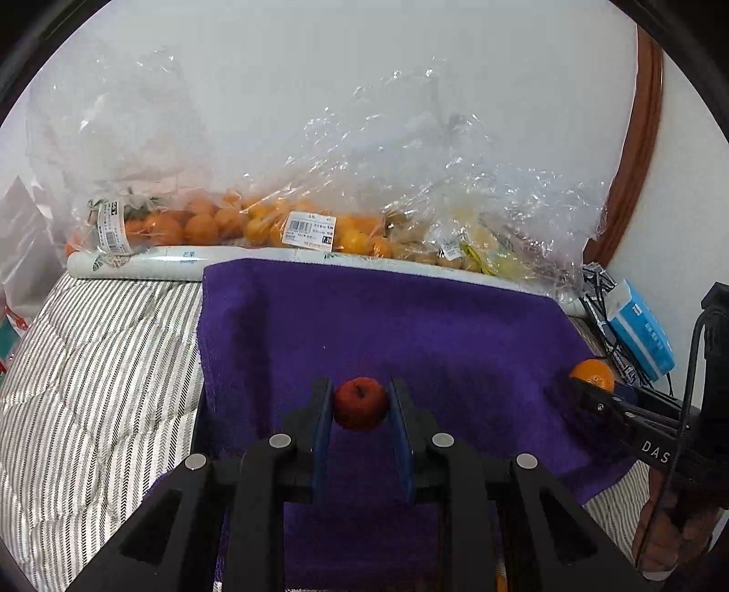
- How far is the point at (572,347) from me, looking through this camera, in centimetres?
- Estimated at 23.0 centimetres.
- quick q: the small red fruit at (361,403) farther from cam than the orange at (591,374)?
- No
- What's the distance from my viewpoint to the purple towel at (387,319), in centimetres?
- The camera is 23.0 centimetres from the purple towel at (387,319).
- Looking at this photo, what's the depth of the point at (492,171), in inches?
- Estimated at 11.6 inches.
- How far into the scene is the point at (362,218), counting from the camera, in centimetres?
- Approximately 30.2 centimetres.
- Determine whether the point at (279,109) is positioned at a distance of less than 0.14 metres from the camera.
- No
